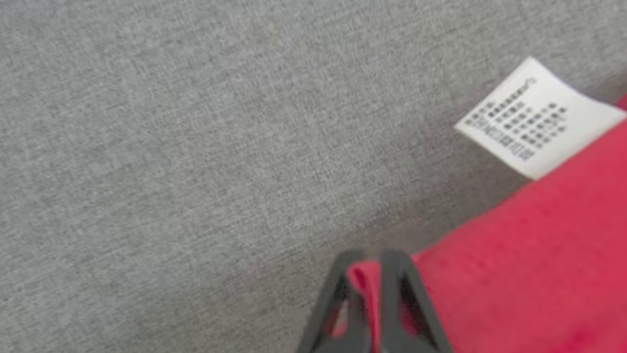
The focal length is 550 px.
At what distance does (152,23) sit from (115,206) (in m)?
0.054

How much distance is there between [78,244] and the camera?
160mm

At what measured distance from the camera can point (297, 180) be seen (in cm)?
16.0

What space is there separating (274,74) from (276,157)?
0.024 m

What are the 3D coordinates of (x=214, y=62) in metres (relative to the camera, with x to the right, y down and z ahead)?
(-0.028, -0.032, 0.166)

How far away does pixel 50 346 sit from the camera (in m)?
0.158

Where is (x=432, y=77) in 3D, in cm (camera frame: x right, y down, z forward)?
(3.6, -3.0, 16.3)

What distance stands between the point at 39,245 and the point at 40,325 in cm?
2.2

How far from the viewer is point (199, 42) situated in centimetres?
16.7

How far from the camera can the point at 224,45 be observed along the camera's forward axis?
166 millimetres

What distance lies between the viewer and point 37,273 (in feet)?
0.525

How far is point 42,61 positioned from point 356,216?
9.9 centimetres

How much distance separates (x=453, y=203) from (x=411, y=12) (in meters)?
0.059

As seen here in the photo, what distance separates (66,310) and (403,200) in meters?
0.100

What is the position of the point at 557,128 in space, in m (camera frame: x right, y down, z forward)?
(0.071, -0.014, 0.153)

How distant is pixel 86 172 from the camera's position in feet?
0.534

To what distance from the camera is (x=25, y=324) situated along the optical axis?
158mm

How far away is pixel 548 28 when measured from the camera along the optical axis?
0.164 m
